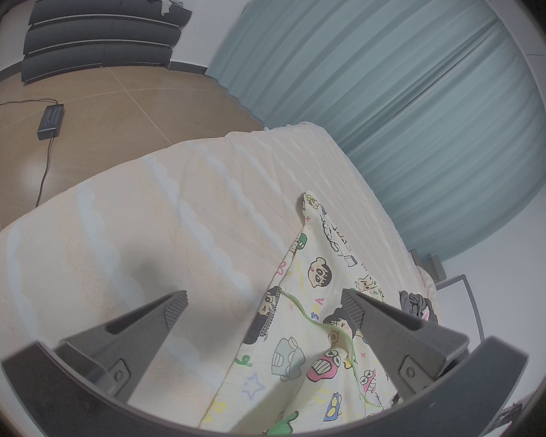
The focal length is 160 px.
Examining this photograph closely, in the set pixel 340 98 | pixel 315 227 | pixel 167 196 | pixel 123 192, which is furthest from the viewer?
pixel 340 98

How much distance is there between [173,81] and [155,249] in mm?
1577

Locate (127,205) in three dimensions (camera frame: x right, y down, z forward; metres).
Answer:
(-0.121, -0.010, 0.107)

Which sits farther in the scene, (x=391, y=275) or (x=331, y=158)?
(x=331, y=158)

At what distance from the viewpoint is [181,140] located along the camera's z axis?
73.9 centimetres

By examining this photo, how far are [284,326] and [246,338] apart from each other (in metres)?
0.045

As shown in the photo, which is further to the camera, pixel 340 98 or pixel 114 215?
pixel 340 98

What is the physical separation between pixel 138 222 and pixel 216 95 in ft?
5.464

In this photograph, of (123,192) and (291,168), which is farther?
(291,168)

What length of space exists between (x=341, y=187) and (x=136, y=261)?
1.813 ft

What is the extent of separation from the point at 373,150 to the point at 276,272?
1.446 meters

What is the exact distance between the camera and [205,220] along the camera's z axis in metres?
0.154

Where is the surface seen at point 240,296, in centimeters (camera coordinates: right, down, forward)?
(-2.9, 7.2, 14.1)

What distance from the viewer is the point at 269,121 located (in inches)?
55.90

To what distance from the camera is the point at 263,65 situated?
1.134m

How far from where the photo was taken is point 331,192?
0.427 metres

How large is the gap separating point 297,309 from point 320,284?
5.7 centimetres

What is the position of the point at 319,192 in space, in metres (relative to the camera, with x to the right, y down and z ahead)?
(0.107, -0.060, 0.371)

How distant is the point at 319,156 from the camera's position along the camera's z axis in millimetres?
533

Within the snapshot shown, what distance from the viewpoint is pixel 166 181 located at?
0.142 metres

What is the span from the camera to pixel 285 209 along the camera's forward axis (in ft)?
0.824

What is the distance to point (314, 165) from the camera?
0.448 meters

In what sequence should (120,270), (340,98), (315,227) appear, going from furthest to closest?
(340,98), (315,227), (120,270)
